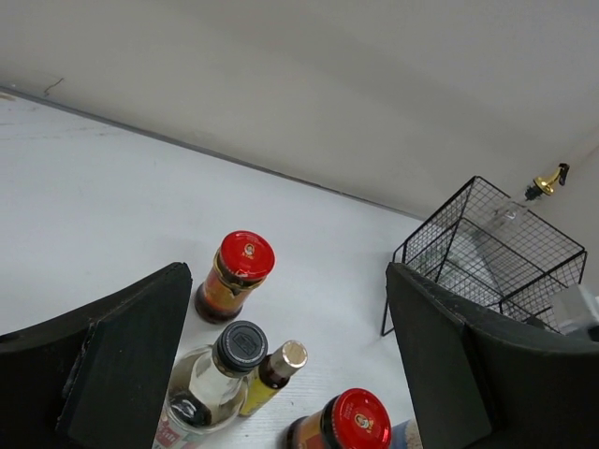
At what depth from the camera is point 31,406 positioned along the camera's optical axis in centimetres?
5.9

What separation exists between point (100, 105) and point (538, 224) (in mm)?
1021

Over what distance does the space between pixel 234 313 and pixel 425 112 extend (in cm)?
53.3

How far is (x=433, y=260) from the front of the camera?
0.67 metres

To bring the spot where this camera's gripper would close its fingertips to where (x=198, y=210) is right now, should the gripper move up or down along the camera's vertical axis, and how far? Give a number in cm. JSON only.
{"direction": "up", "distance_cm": 4.7}

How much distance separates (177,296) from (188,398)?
0.17 metres

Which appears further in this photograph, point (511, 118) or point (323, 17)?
point (511, 118)

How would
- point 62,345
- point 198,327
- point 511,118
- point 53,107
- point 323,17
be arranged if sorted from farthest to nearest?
point 511,118 > point 53,107 > point 323,17 > point 198,327 > point 62,345

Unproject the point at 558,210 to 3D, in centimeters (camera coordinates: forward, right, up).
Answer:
(90.0, 63.7, 4.9)

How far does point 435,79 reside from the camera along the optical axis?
668 mm

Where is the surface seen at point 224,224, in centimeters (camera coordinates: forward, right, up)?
(61.3, -13.0, 1.0)

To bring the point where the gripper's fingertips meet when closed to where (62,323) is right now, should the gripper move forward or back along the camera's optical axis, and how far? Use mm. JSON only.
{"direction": "back", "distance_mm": 67}

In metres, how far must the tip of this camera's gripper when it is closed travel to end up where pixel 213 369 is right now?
0.13

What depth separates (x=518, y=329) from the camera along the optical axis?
8.2 cm

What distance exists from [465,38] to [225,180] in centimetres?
48.5

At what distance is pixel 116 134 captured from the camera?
2.057 feet

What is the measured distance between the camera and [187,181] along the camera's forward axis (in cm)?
63.4

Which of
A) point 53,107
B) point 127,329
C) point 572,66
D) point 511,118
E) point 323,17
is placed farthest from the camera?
point 511,118

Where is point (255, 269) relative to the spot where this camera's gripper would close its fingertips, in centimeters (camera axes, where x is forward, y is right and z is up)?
(26.3, -4.7, -2.9)

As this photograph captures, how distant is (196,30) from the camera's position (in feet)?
1.82

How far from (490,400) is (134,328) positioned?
86mm

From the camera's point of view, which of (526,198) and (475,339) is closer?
(475,339)

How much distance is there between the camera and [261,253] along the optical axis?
0.43m

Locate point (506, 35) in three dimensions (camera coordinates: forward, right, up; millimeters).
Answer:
(620, 351, 334)

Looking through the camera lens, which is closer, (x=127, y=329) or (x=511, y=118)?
(x=127, y=329)

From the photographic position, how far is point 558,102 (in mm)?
737

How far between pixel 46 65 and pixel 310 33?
419 mm
